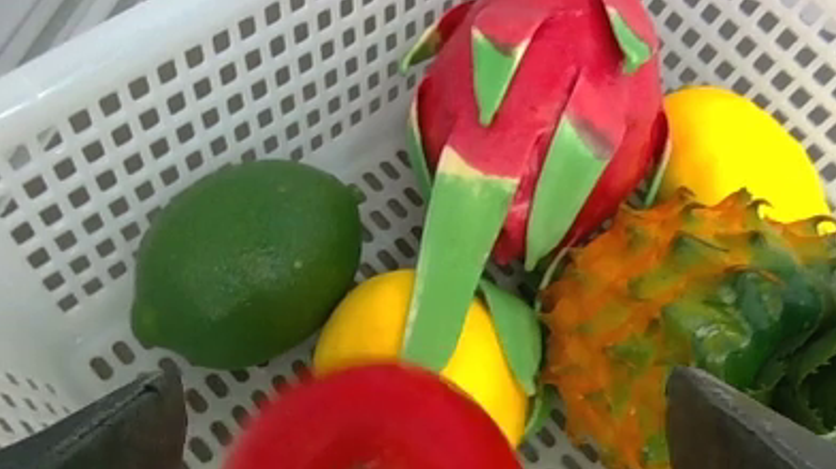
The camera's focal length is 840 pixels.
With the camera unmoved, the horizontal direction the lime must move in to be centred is right.
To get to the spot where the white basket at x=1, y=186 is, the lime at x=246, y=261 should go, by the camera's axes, 68 millimetres to the left, 22 millimetres up and 26 millimetres back.
